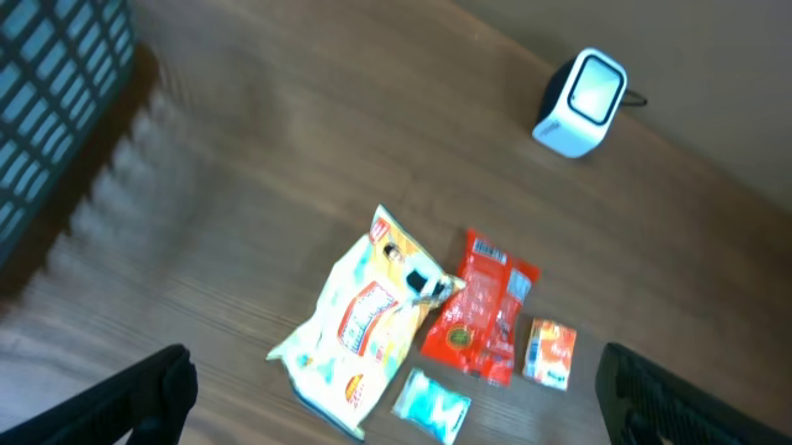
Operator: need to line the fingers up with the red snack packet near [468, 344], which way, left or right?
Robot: right
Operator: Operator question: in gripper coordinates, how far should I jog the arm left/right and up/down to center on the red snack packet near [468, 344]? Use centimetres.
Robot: 8 cm right / 25 cm down
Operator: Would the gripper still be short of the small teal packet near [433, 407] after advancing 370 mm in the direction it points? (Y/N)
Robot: N
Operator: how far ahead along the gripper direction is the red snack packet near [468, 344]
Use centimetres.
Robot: 28 cm
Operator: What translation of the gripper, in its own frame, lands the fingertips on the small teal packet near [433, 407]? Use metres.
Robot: 0.04 m right / 0.29 m down / 0.22 m forward
